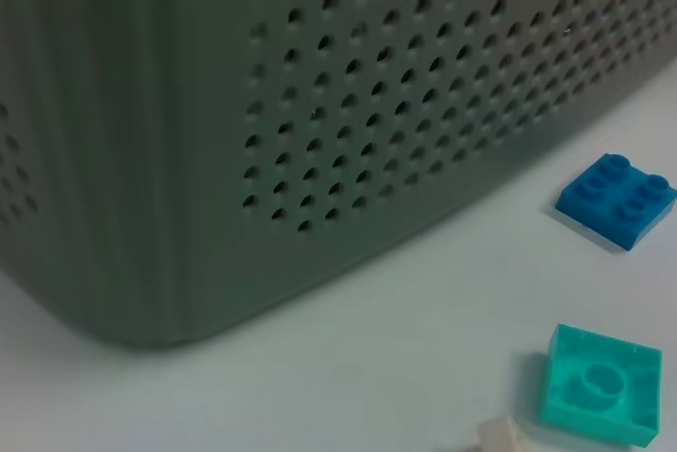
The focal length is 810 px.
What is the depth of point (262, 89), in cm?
19.3
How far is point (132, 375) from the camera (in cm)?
25.9
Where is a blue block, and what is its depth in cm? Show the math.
Position in the image: (616, 200)
Endpoints: (580, 175), (658, 221)
Apparent size = √((658 - 580)² + (221 - 175)²) = 91 px
True size ≈ 3.2 cm
Distance = focal length × true size / apparent size = 810 × 3.2 / 91 = 28.5 cm
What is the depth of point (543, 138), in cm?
30.1
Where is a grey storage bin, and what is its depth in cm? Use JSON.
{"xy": [170, 165], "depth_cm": 19.3}
